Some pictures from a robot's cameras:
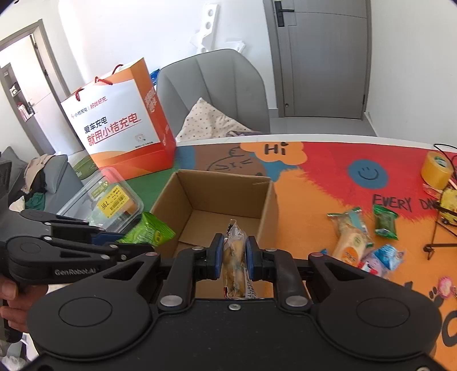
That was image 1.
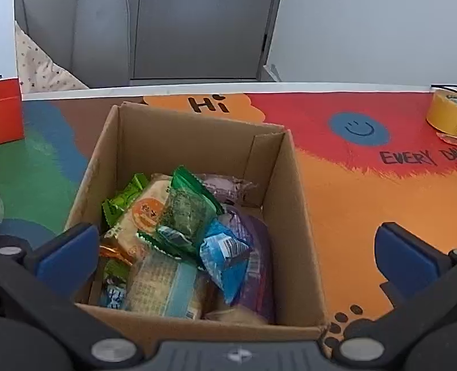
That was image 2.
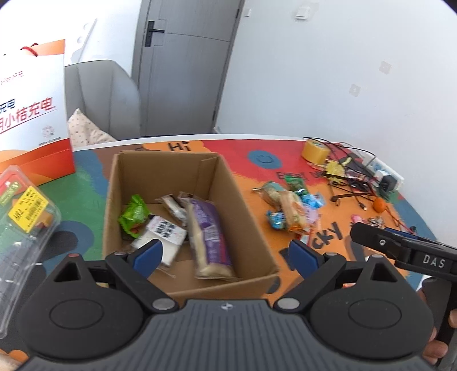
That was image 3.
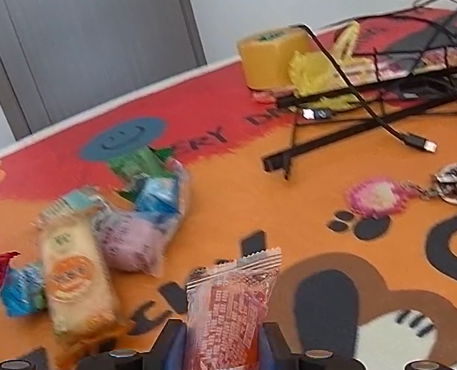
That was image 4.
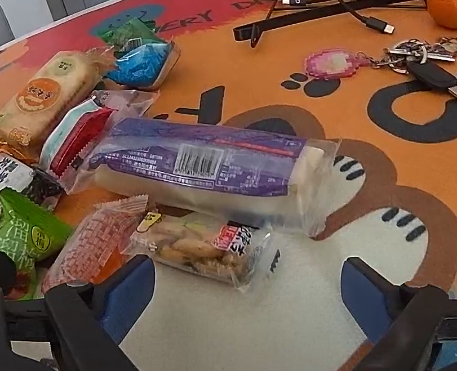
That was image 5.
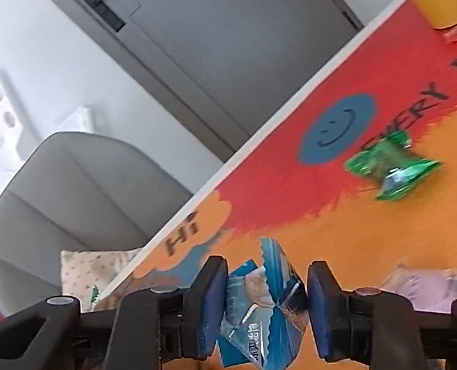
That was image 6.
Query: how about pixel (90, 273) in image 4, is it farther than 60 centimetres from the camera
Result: no
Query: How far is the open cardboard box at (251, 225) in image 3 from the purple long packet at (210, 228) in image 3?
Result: 6.1 centimetres
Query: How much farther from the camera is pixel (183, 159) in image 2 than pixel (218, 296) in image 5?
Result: 21.0 centimetres
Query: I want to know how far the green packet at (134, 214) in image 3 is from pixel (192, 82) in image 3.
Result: 184.8 centimetres
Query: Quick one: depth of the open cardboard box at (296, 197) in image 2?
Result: 31.6 centimetres
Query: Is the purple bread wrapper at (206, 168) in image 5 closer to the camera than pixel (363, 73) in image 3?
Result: yes
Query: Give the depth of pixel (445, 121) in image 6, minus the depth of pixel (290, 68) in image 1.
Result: -124.5 centimetres
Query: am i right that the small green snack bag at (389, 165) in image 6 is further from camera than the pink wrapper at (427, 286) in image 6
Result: yes
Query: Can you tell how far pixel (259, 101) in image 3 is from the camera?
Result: 146.7 centimetres
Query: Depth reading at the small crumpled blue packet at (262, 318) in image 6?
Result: 12.4 centimetres
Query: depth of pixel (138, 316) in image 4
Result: 28.3 centimetres
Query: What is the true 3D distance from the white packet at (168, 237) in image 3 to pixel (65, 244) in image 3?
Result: 17.0 centimetres
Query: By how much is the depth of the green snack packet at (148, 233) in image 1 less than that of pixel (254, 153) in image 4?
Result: 21.0 centimetres
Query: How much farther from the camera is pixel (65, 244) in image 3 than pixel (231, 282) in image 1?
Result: 13.3 centimetres
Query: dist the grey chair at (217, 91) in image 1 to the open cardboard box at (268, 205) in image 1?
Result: 77.8 centimetres
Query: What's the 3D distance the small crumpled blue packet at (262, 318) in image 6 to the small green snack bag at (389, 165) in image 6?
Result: 22.6 centimetres
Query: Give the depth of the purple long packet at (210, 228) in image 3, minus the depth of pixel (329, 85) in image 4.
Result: -18.7 centimetres
